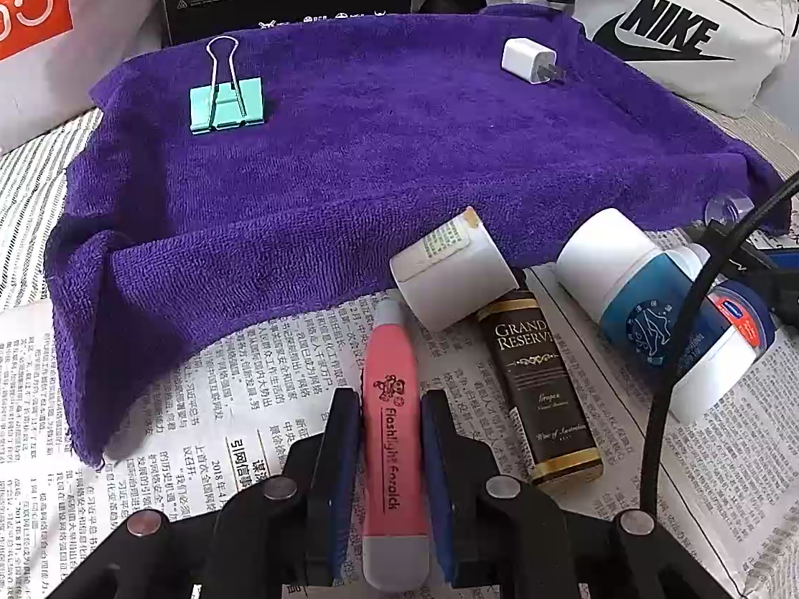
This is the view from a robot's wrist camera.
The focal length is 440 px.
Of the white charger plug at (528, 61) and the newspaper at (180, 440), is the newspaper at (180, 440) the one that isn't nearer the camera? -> No
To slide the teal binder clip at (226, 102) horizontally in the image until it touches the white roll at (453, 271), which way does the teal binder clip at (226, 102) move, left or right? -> Right
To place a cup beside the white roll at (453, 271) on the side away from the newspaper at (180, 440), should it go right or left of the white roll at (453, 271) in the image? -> Right
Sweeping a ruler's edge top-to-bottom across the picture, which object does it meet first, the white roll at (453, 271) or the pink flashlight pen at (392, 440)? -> The white roll
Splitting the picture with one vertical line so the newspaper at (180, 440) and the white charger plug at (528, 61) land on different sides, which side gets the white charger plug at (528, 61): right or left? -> Right
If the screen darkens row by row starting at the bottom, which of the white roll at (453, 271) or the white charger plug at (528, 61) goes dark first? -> The white roll
